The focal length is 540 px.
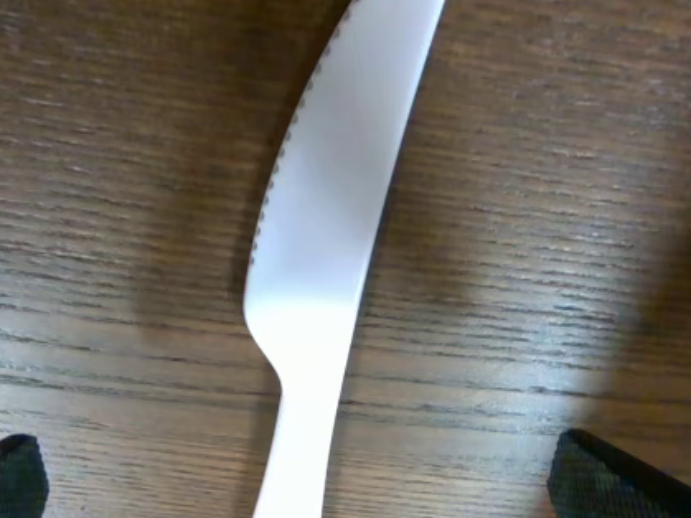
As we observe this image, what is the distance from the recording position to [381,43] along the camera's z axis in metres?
0.09

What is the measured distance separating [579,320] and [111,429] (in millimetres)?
105

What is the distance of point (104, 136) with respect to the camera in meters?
0.09

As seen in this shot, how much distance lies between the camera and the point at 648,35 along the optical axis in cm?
9.1

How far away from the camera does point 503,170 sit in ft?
0.32

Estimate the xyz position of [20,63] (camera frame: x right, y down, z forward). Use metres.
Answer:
(-0.054, -0.032, 0.084)

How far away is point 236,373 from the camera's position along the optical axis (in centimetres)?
11.3

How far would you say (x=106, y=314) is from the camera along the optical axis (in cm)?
10.5

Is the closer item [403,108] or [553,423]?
[403,108]

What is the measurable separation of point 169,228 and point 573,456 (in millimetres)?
81

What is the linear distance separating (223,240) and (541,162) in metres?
0.06

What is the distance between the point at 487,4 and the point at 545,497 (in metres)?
0.11

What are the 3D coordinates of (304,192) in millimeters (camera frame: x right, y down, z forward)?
(-7, -12, 95)

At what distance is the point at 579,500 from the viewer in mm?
89

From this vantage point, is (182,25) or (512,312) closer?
(182,25)

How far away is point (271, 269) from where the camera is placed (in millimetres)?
101

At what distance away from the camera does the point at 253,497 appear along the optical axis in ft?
0.42

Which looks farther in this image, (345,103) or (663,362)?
(663,362)

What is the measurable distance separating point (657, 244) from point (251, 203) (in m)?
0.08

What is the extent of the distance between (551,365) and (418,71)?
69 millimetres

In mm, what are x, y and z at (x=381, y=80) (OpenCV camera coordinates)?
(6, -29, 89)
